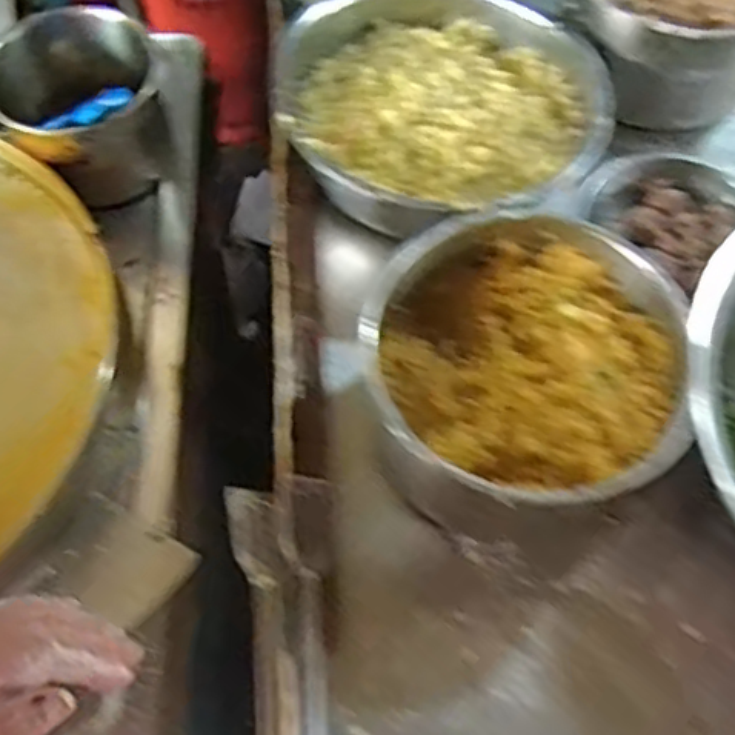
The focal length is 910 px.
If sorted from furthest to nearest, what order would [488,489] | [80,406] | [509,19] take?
[509,19]
[80,406]
[488,489]

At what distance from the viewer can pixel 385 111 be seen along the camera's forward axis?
0.730 m

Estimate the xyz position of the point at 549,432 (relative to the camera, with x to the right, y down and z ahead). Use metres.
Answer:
(0.119, 0.043, 0.586)

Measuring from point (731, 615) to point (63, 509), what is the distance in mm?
501

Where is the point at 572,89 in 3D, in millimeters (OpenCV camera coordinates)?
(178, -240, 774)

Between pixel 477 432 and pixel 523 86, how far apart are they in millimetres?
332

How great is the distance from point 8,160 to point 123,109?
118 mm

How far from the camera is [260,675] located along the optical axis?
0.582m

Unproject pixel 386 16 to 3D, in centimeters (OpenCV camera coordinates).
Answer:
(1.7, -30.9, 79.5)

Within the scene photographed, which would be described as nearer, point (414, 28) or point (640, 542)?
point (640, 542)

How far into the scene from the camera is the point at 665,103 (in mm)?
803

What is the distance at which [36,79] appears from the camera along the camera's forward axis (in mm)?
856

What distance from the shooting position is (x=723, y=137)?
2.733 ft

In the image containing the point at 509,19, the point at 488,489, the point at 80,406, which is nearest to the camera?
the point at 488,489

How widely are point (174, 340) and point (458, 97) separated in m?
0.318

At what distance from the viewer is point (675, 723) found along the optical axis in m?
0.576

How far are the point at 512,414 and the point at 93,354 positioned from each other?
0.348 m

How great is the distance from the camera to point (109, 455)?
750 millimetres

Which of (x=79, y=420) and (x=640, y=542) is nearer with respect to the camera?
(x=640, y=542)

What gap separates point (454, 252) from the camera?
0.626 m

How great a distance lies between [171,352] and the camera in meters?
0.784

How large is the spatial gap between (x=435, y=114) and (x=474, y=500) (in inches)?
12.49
